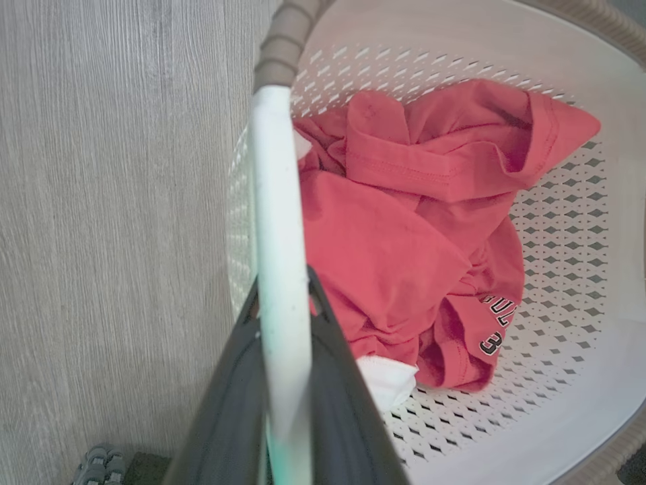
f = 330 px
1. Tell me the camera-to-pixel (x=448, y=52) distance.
17.1 centimeters
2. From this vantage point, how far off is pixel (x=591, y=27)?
14.7 centimeters
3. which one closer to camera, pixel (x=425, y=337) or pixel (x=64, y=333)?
Pixel (x=425, y=337)
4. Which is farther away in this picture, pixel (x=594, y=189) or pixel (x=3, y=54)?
Pixel (x=3, y=54)
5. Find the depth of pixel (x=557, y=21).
14.5 centimeters
